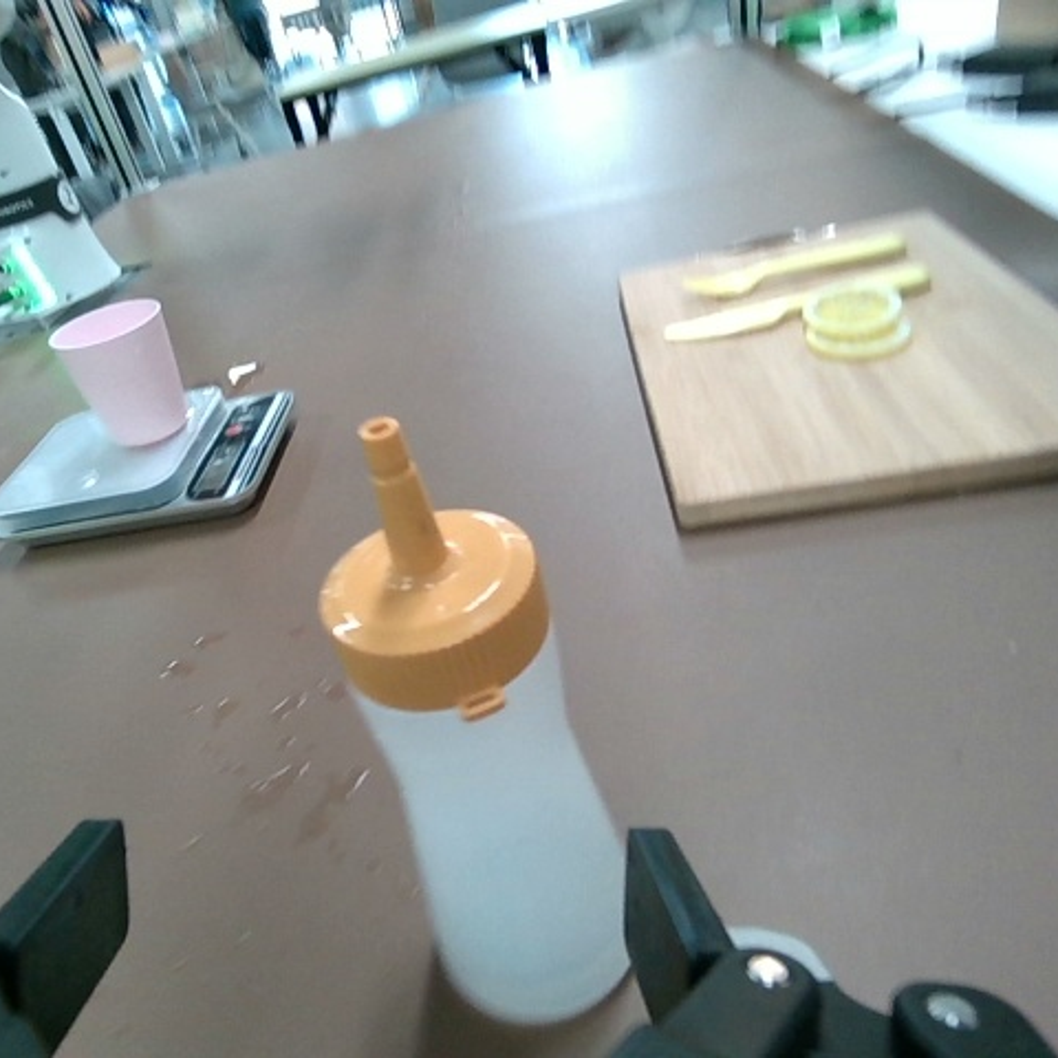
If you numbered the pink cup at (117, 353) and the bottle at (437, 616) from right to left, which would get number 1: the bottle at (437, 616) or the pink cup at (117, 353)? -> The bottle.
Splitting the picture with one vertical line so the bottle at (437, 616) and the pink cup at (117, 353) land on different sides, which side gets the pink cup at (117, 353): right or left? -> Left.
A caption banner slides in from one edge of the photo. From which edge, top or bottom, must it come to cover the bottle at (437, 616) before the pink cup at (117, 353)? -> Bottom.
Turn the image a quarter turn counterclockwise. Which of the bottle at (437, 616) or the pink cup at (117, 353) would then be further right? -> The bottle.
